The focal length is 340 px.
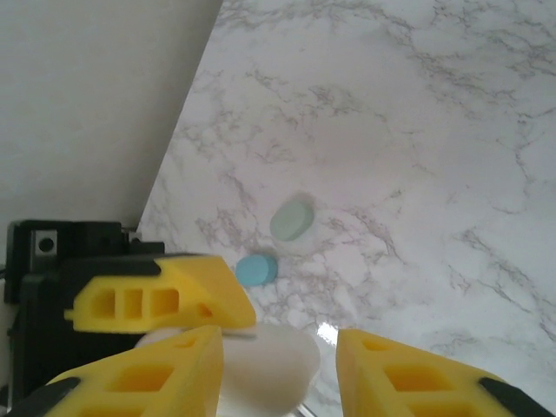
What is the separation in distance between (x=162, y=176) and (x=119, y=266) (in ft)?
1.91

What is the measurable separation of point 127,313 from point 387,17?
455mm

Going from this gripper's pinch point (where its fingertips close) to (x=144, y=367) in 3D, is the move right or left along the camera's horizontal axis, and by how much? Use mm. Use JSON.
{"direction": "left", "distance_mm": 28}

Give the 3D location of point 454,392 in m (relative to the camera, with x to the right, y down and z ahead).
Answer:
(0.031, 0.032, 0.060)

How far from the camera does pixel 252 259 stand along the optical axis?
0.47 meters

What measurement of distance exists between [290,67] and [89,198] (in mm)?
454

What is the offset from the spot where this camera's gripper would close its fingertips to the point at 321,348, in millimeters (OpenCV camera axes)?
(52, 130, 317)

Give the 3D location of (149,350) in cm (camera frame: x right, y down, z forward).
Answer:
(-2.8, 3.1, 7.5)

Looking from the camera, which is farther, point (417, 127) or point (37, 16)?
point (37, 16)

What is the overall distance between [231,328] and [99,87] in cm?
63.2

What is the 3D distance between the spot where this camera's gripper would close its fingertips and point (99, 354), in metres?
0.10

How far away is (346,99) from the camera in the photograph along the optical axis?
1.457ft

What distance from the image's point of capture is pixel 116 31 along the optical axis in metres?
0.59

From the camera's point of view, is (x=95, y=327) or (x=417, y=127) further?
(x=417, y=127)

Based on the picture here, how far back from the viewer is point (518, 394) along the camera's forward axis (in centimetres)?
5.9

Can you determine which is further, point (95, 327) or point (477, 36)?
point (477, 36)

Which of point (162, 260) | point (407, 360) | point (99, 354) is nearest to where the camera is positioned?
point (407, 360)

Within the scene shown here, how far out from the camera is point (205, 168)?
0.59 metres

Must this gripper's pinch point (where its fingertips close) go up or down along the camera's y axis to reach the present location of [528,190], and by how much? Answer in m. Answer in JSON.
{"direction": "up", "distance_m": 0.054}

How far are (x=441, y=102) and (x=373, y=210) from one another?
0.454ft

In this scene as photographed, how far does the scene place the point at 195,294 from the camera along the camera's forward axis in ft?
0.38

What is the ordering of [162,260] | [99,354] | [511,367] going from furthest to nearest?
[511,367] → [99,354] → [162,260]

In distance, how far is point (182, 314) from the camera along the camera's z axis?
0.387 feet

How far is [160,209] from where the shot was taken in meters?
0.66

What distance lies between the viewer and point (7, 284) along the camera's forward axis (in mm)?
141

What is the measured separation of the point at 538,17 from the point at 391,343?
1.308ft

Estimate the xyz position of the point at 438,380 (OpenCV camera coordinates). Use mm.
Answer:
(31, 33, 67)
